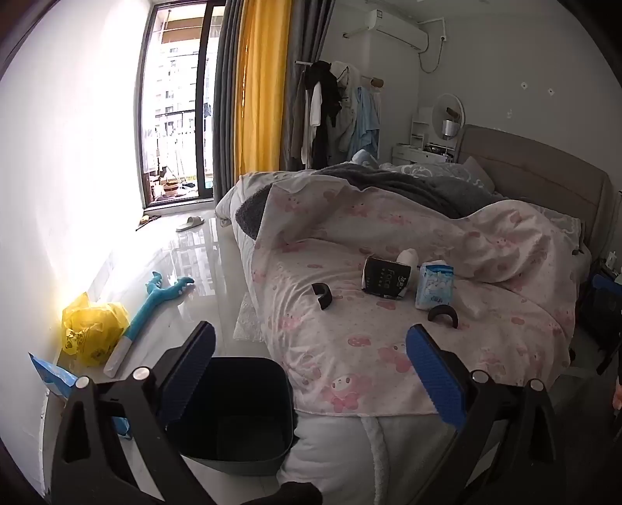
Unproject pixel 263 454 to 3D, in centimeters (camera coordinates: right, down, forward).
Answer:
(-11.7, 50.1, 44.8)

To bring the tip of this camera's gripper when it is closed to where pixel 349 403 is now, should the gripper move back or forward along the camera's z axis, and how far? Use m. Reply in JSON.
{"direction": "forward", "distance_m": 0.103}

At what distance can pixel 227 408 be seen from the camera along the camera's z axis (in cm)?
51.3

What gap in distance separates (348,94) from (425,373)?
229.7 cm

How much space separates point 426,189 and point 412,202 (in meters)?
0.123

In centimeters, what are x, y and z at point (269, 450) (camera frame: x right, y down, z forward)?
(-10.2, 49.3, 45.8)

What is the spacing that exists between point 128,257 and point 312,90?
1.854 m

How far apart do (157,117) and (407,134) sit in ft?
9.924

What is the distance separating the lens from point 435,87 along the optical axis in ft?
6.370

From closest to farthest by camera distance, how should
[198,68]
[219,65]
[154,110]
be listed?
[219,65] → [198,68] → [154,110]

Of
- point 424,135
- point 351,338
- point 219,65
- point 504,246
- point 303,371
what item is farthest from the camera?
point 424,135

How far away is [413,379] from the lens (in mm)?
232

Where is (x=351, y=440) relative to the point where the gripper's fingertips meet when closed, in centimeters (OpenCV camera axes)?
(4.8, 17.2, 8.0)

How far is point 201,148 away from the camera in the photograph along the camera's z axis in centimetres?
195.1

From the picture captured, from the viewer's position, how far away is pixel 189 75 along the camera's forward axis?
1918 millimetres

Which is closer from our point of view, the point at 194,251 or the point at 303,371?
the point at 303,371

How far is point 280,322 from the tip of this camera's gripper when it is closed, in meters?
0.312

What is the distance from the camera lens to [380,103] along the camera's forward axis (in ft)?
6.123

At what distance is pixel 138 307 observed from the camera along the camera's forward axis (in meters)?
0.895

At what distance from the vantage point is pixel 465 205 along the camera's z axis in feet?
1.634

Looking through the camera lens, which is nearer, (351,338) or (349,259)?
(351,338)

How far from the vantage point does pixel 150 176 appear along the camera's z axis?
2142 millimetres

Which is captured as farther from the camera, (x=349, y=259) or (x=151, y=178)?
(x=151, y=178)

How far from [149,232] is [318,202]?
5.572 ft

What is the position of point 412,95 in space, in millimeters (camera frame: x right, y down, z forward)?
(1240, -1941, 2187)

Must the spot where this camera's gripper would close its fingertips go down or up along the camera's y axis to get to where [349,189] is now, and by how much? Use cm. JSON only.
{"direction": "up", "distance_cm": 19.2}

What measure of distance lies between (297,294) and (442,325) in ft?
0.800
